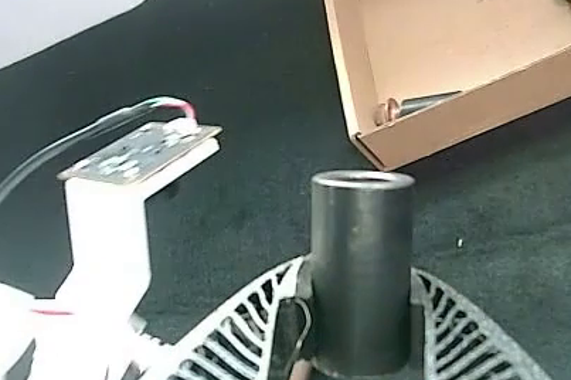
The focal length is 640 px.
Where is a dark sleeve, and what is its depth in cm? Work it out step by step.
Pixel: (363, 223)
Opposite edges: (311, 272), (409, 275)
Apparent size = sqrt((409 - 311)^2 + (275 - 272)^2) = 98 px
Actual size: about 1.9 cm
Distance = focal length * actual size / apparent size = 640 * 1.9 / 98 = 12.4 cm
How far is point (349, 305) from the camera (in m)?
0.12
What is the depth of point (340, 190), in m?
0.12
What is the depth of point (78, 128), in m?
0.53
